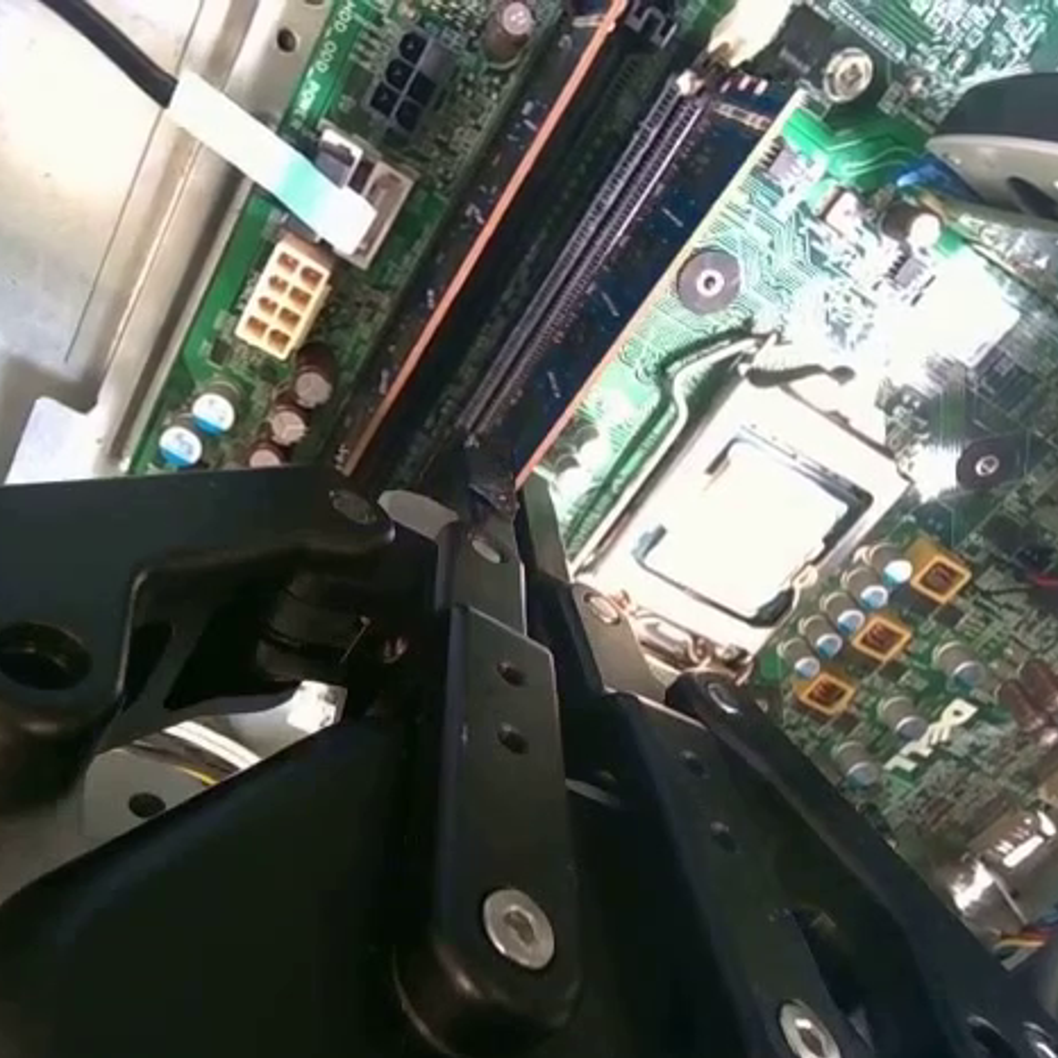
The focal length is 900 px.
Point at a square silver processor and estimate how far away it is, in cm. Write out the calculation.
Pixel: (770, 493)
Edges: (658, 617), (836, 420)
Size in pixels = √((836 − 658)² + (617 − 420)²) = 266 px
Physical size ≈ 5.5 cm
Depth = focal length × physical size / size in pixels = 900 × 5.5 / 266 = 18.6 cm
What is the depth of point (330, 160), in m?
0.137
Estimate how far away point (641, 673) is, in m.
0.115
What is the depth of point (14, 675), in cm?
6.9
